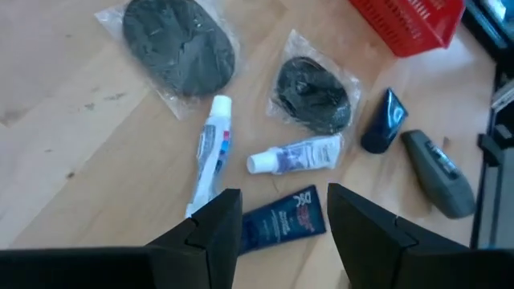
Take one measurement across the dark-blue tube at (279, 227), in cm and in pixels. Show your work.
Actual size ≈ 3.2 cm
Edge pixels: (273, 202), (283, 242)
Size in the image = √((283 − 273)² + (242 − 202)²) = 41 px
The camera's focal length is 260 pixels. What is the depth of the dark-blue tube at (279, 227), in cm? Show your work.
Depth = focal length × actual size ÷ size in the image = 260 × 3.2 ÷ 41 = 20.3 cm
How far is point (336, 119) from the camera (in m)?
0.278
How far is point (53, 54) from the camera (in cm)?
18.2
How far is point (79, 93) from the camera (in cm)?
18.4
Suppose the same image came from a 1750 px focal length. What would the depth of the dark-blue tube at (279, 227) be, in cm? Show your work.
Depth = focal length × actual size ÷ size in the image = 1750 × 3.2 ÷ 41 = 136.6 cm
